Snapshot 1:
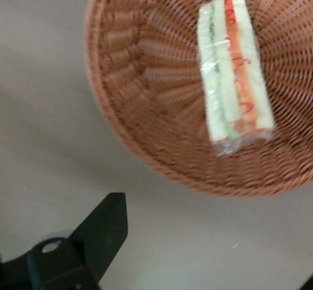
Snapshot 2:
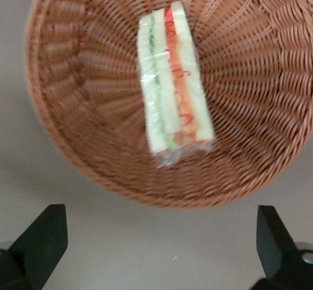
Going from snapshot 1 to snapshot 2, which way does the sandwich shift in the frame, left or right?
left
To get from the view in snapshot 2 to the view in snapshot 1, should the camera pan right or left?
left
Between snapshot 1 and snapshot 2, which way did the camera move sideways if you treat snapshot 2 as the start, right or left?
left
